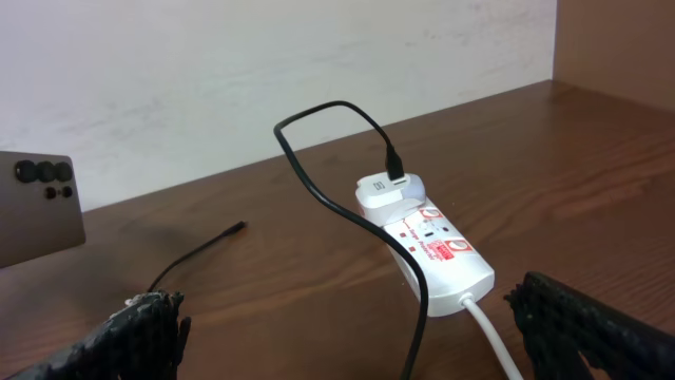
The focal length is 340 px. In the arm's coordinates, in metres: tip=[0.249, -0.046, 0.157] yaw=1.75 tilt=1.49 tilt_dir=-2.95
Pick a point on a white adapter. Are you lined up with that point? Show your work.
White adapter: at (389, 190)
Where the gripper would land, going straight down: below the picture
Offset right in the picture: about 0.034 m
Offset up in the picture: about 0.234 m
Picture right, in the arm's axes = (cos(yaw), sin(yaw)) = (cos(1.75), sin(1.75)) = (-0.178, 0.984)
Picture up, in the arm's axes = (-sin(yaw), cos(yaw)) = (-0.984, -0.178)
Move = offset right * picture right + offset up * picture up = 0.034 * (-0.178, 0.984) + 0.234 * (-0.984, -0.178) = (-0.236, -0.008) m
Target = tip + move = (0.249, -0.046) + (-0.236, -0.008) = (0.013, -0.054) m
Length of the move = sqrt((-0.236)^2 + (-0.008)^2) = 0.236 m
Lined up (within 0.02 m)? 0.236 >= 0.02, so no
